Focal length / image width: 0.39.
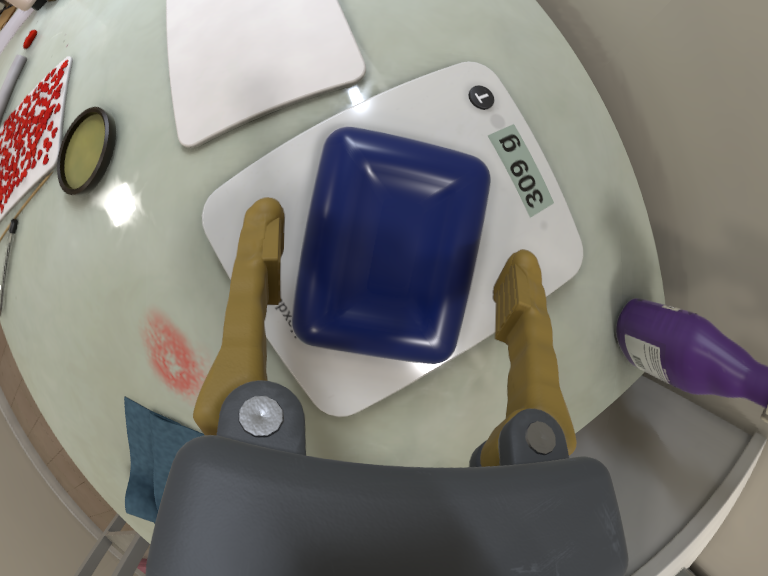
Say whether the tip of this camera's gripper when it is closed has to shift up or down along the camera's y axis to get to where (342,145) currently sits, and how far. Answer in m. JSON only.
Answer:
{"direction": "up", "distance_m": 0.048}

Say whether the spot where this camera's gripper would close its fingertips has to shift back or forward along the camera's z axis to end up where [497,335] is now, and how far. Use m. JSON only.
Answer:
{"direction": "back", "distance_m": 0.019}

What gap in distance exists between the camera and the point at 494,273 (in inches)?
7.18

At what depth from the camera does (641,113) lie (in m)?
0.181

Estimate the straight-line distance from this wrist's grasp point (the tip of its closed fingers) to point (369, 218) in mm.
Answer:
19

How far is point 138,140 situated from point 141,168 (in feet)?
0.083

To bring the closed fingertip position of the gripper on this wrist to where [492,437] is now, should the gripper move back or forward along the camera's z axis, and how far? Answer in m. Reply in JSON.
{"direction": "back", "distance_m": 0.062}

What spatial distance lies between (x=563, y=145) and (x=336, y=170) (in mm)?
183

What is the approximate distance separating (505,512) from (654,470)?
1.300ft

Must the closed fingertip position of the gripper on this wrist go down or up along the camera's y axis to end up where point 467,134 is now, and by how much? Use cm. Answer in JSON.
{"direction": "up", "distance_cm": 7.7}

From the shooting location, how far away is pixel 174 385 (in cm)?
19.2

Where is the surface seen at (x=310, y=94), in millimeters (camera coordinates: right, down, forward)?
(-48, -126, 166)

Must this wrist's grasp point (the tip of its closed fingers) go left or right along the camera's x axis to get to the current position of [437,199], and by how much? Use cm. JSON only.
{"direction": "right", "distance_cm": 1.9}

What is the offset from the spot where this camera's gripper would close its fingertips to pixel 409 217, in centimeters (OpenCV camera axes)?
(0.6, -1.5, 0.5)

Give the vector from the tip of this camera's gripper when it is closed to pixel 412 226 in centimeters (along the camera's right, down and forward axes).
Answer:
(0.7, -1.1, 0.6)

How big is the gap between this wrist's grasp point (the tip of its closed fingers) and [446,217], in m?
0.029

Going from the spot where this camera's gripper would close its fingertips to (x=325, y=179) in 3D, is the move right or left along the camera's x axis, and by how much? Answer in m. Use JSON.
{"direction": "left", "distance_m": 0.034}

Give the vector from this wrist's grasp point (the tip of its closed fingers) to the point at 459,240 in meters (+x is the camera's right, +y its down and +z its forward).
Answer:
(0.030, -0.005, 0.007)

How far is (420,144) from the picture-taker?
137mm

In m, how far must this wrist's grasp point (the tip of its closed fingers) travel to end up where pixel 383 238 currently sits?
0.010
